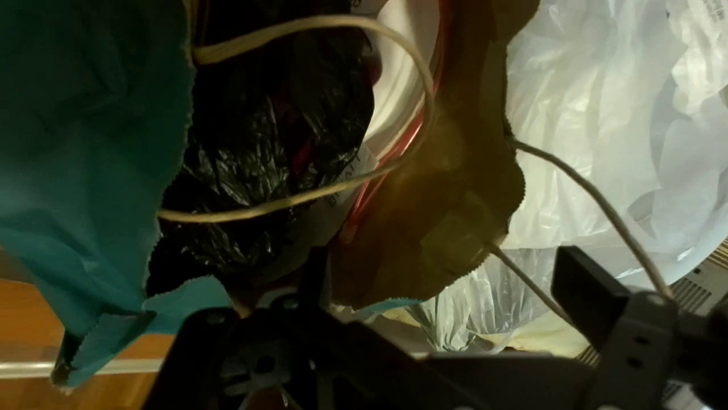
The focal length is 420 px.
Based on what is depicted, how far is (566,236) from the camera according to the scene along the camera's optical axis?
0.864ft

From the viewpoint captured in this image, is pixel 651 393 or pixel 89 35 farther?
pixel 89 35

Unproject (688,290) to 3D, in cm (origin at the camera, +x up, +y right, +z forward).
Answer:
(-22.5, 87.0, 113.1)

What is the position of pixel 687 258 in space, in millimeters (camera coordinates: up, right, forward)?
(-44, 276, 359)

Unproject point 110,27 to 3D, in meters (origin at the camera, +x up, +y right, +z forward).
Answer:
(0.082, -0.117, 0.190)

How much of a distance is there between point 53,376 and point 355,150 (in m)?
0.197

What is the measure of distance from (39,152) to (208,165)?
3.07 inches

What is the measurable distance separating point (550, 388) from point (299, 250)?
255 millimetres

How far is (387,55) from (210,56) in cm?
15.4

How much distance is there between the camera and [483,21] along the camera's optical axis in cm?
24.6

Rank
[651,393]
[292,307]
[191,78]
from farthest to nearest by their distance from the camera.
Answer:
[191,78] → [292,307] → [651,393]

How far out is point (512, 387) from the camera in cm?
8.6

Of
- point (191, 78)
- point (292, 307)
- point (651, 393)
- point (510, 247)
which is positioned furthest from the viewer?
point (510, 247)

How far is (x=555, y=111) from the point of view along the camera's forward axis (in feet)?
0.832

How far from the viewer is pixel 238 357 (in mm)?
106

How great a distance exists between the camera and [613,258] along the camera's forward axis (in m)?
0.371

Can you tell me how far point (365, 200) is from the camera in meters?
0.336

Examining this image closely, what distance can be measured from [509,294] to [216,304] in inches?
11.05

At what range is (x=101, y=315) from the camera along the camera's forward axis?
0.742 ft

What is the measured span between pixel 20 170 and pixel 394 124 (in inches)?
8.80

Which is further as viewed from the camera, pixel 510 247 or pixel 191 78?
pixel 510 247

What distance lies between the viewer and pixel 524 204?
261mm

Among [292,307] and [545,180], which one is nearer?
[292,307]
